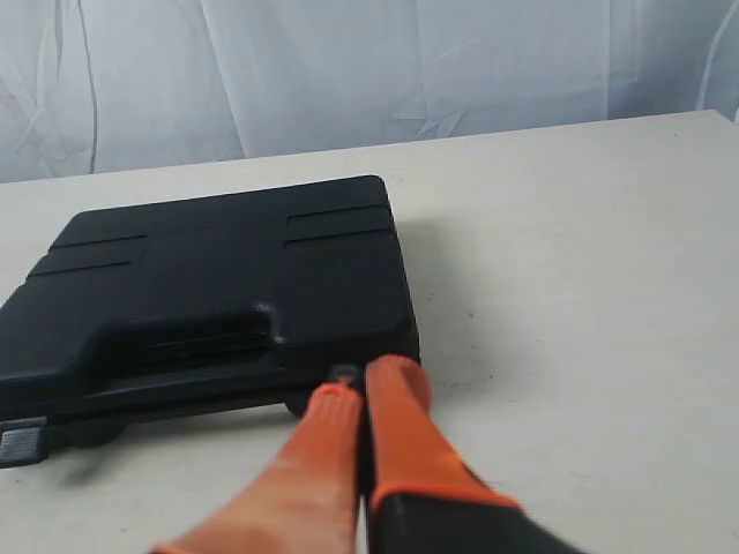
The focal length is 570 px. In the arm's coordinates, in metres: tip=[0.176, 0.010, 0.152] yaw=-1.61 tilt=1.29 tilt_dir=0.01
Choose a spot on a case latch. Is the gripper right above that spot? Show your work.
Case latch: at (24, 440)
Where the gripper would land: below the image
Error right in the image ≈ -0.218 m
Error up in the image ≈ 0.123 m
Image right, in the arm's axes = (cos(yaw), sin(yaw)) = (cos(-1.61), sin(-1.61)) = (-0.039, -0.999)
Image up, in the arm's axes = (-sin(yaw), cos(yaw)) = (0.999, -0.039)
Move = error right × image right + error up × image up = -0.218 × (-0.039, -0.999) + 0.123 × (0.999, -0.039) = (0.131, 0.213) m
Goal = tip + move = (0.176, 0.010) + (0.131, 0.213) = (0.307, 0.223) m
Length of the move = √(0.131² + 0.213²) = 0.250 m
Lined up (within 0.02 m)? 0.250 ≥ 0.02, so no
